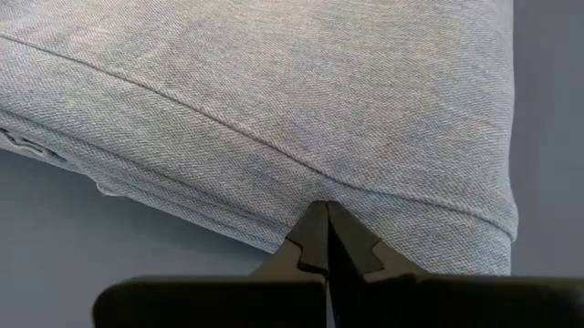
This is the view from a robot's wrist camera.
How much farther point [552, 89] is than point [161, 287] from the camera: 135mm.
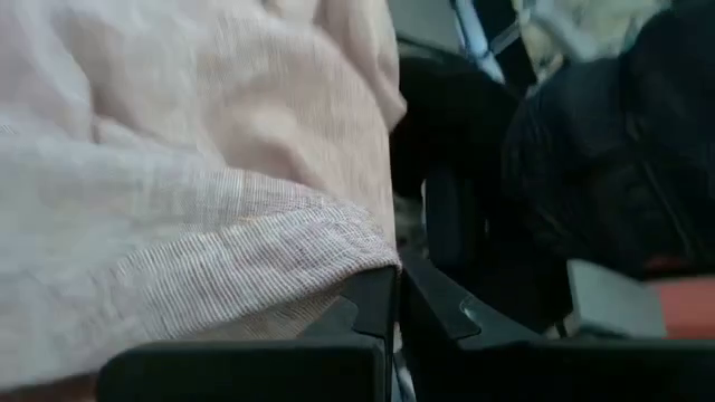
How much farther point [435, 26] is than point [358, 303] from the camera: 2378mm.
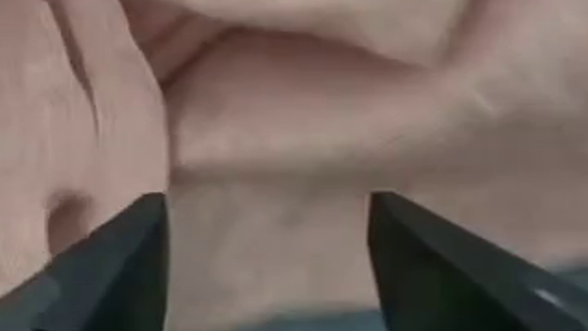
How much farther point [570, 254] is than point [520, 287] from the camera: 112mm.
